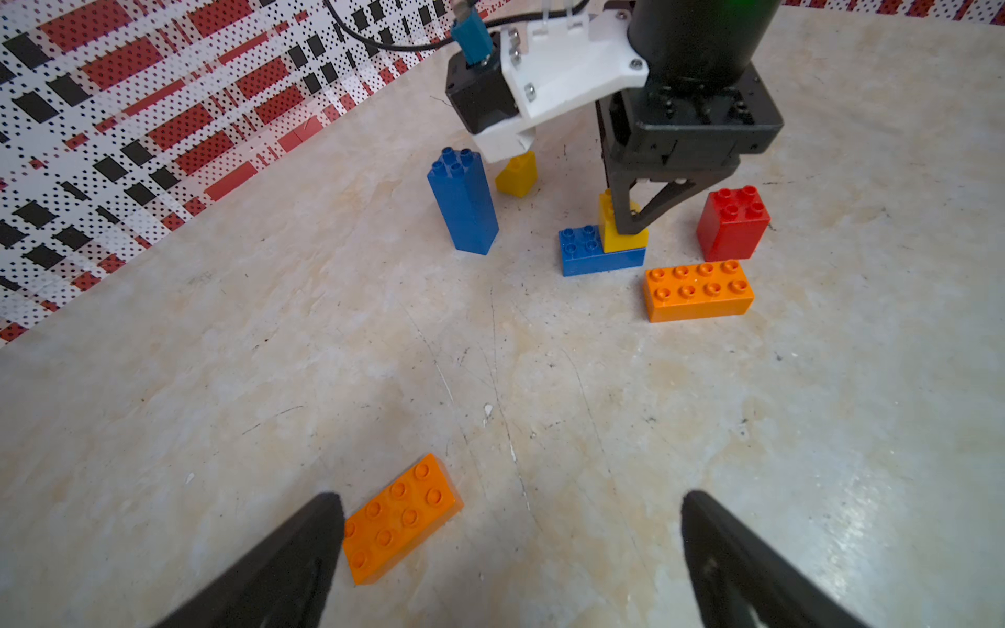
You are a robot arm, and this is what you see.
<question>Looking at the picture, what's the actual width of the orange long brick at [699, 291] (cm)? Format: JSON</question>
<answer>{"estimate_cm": 3.5}</answer>
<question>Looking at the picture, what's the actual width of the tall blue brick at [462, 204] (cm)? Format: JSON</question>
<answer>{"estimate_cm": 4.3}</answer>
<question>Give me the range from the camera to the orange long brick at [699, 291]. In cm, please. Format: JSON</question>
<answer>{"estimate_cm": 23.8}</answer>
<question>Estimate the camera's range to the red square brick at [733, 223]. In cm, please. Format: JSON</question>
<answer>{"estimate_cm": 24.2}</answer>
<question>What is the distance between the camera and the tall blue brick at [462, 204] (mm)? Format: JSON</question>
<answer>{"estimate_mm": 278}</answer>
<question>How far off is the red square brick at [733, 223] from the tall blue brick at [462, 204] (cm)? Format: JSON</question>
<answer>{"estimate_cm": 19.5}</answer>
